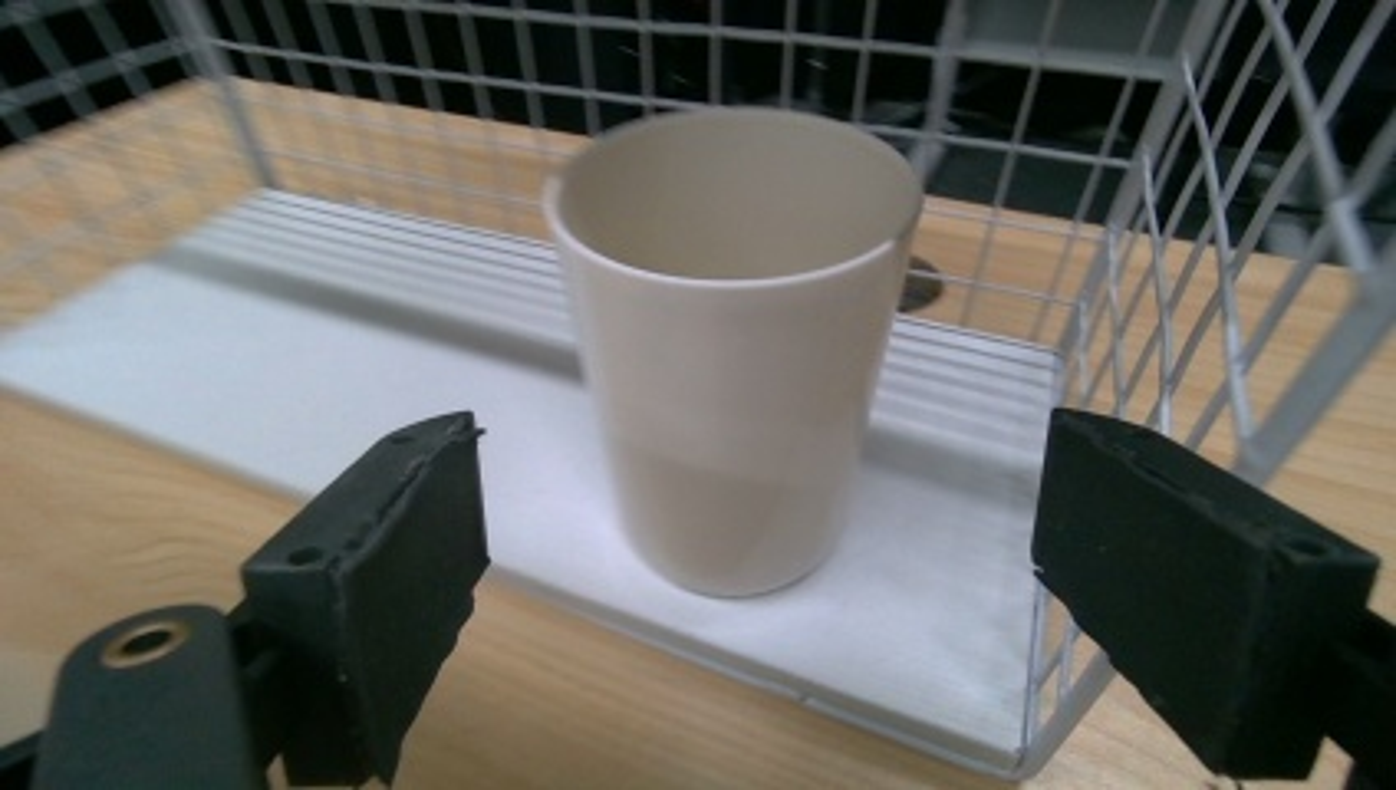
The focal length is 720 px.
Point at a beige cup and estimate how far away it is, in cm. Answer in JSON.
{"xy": [735, 212], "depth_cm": 17.4}
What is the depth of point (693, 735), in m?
0.179
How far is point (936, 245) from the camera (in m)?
0.334
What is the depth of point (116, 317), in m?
0.289
